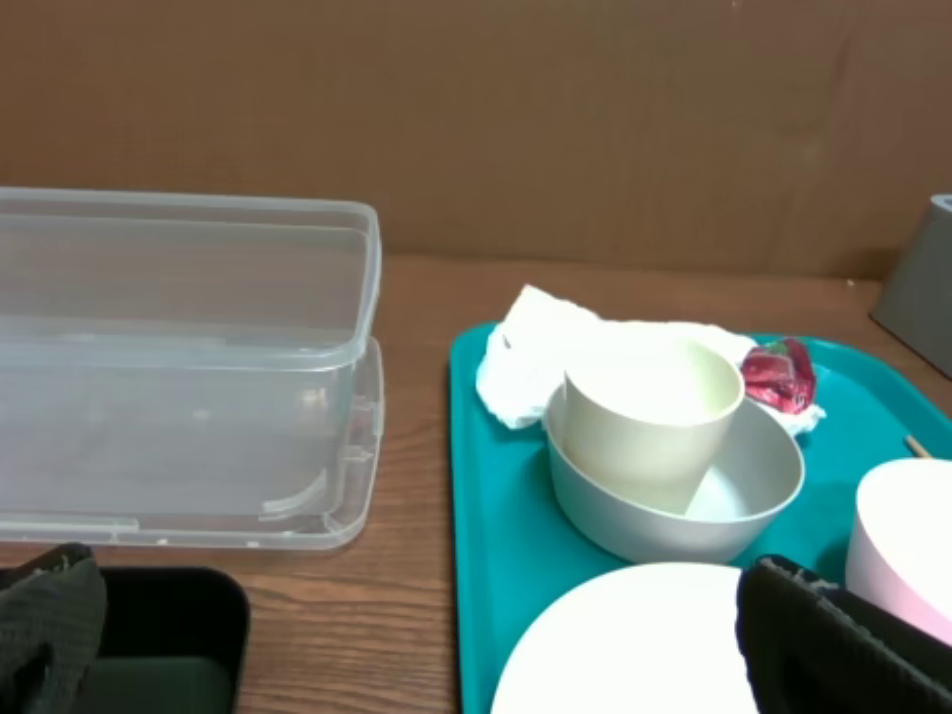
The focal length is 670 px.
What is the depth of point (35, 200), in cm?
39.7
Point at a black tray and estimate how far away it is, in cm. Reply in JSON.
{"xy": [169, 663], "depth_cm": 25.0}
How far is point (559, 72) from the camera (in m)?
0.535
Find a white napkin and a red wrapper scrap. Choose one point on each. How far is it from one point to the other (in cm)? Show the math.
White napkin: at (548, 325), depth ~ 45.2 cm
Red wrapper scrap: at (776, 368), depth ~ 40.3 cm
Gap across the image ~ 13.3 cm
Depth gap = 45.2 - 40.3 = 4.9 cm
Straight-line distance = sqrt(gap across the image**2 + depth gap**2) = sqrt(13.3**2 + 4.9**2) = 14.2 cm
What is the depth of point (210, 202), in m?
0.406
